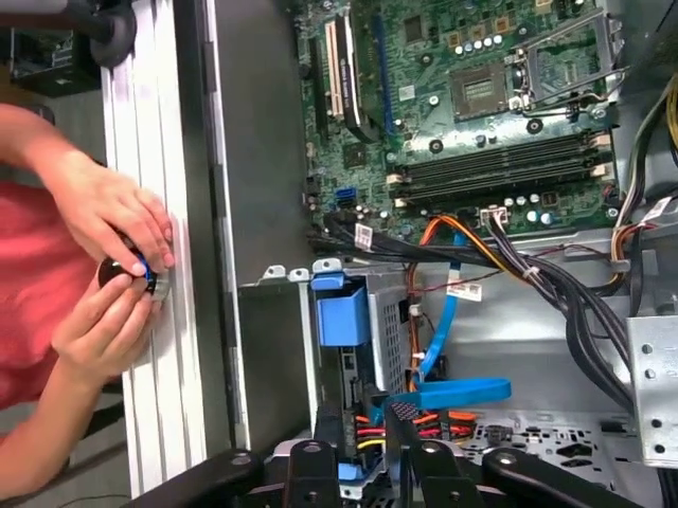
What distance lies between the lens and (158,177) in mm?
499

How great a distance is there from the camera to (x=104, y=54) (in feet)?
1.720

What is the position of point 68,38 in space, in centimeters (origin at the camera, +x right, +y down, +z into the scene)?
(-105.2, -86.5, 163.1)

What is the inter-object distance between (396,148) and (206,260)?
0.198 metres

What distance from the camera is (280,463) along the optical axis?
0.376 ft

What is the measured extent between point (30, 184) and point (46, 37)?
1459mm

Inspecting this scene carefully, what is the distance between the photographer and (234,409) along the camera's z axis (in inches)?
9.57

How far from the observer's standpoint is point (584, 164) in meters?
0.296

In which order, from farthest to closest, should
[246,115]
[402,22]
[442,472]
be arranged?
[402,22] > [246,115] > [442,472]

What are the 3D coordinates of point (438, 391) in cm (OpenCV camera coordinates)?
(4.6, 6.0, 19.1)

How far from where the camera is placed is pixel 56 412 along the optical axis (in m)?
0.517

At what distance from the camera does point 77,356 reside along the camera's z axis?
0.429 metres

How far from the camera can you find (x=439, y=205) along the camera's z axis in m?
0.340

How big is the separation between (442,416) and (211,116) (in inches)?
8.49

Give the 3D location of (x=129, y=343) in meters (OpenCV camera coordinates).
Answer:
(-0.219, 0.090, 0.442)

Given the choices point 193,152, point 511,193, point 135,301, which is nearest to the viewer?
point 193,152

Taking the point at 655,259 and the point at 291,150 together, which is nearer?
the point at 655,259

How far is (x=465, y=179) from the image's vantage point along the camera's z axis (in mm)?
331

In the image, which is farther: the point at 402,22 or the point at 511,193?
the point at 402,22

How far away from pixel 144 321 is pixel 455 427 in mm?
356

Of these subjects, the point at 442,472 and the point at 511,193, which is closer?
the point at 442,472

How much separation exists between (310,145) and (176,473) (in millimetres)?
401

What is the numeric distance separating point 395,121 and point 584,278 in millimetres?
193
